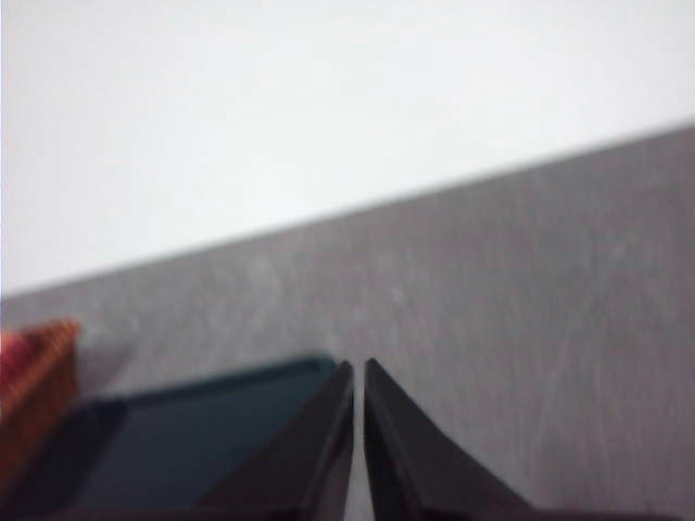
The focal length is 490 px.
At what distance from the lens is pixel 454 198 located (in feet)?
2.278

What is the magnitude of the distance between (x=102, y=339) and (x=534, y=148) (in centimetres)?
62.8

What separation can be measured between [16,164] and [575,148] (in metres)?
0.839

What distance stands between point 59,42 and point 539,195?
0.683 meters

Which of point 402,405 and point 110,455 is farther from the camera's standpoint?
point 110,455

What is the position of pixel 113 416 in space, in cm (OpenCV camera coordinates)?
(-21.8, 14.1, 44.3)

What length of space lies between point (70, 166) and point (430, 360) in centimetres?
65.9

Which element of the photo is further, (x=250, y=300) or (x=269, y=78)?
(x=269, y=78)

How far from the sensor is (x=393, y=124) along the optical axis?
27.44 inches

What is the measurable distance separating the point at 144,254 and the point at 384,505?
81.2cm

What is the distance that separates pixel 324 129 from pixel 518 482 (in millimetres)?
549

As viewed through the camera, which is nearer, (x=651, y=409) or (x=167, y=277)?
(x=651, y=409)

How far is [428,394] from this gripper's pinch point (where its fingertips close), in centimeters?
25.3

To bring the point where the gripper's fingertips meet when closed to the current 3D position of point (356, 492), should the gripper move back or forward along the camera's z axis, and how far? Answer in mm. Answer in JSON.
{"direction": "forward", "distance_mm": 180}

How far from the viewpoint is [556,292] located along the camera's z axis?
1.403 ft

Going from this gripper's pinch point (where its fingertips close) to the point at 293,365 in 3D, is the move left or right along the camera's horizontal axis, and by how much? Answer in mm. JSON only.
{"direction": "left", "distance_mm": 56}

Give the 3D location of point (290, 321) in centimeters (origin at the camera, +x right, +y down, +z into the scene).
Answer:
(-6.9, 6.6, 51.2)

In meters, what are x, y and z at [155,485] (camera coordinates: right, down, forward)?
(-0.142, 0.161, 0.350)

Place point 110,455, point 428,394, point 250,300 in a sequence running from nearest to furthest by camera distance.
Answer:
point 428,394 → point 110,455 → point 250,300

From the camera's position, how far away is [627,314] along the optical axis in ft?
1.238

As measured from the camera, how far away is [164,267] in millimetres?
777

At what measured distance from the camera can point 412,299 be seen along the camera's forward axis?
48.5 cm

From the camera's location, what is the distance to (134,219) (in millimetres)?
790

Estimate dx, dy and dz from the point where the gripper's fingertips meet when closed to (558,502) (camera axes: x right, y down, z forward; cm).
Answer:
(10.6, 9.9, 13.8)

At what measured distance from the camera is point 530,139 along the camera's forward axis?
0.693 m

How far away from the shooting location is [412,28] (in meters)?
0.643

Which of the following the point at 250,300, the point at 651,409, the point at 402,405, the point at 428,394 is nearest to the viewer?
the point at 402,405
